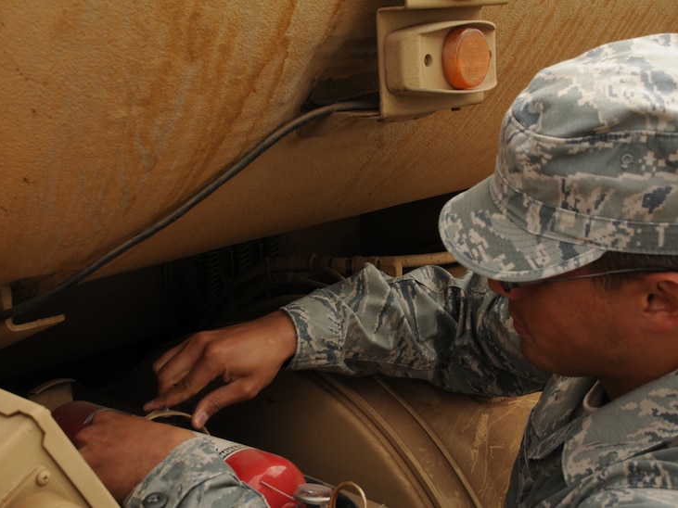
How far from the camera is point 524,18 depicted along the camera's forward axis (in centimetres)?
120

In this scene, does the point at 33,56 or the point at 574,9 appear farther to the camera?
the point at 574,9

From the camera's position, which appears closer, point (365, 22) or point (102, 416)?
point (365, 22)

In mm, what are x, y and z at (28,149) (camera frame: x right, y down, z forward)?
(-305, -102, 761)

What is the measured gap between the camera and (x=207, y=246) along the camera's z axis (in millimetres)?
1318

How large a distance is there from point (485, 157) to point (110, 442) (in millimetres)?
961

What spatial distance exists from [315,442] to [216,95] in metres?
0.79

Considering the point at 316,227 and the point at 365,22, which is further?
the point at 316,227

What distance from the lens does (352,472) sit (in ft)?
4.62

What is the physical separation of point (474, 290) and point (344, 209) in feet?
0.95

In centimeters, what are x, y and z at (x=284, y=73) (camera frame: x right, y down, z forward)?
(-6, -21, 92)

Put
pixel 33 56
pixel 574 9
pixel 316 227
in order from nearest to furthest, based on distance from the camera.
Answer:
pixel 33 56 → pixel 574 9 → pixel 316 227

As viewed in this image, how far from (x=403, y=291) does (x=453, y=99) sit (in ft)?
1.59

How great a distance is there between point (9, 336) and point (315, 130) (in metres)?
0.51

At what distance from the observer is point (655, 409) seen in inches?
36.4

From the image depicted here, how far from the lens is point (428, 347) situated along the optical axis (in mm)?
1404

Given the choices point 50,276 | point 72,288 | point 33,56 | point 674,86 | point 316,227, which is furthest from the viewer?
point 316,227

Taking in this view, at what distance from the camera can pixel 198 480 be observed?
96 centimetres

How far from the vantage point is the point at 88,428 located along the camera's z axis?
1.09m

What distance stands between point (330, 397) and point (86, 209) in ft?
2.28

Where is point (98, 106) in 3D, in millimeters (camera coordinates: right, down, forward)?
(-239, -147, 773)

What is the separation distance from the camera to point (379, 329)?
1358mm

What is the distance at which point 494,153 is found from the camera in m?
1.63
